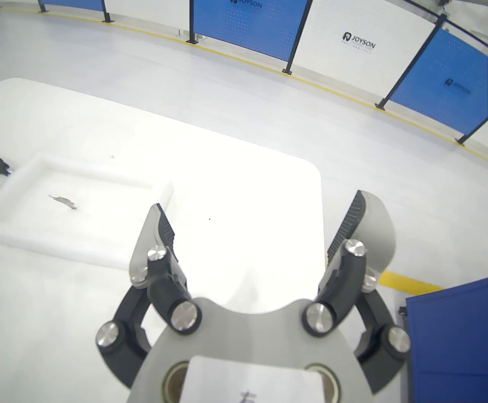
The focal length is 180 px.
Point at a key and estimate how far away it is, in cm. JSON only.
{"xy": [63, 201], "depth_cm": 28.8}
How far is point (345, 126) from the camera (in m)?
2.10
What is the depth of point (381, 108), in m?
2.61
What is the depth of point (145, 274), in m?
0.08
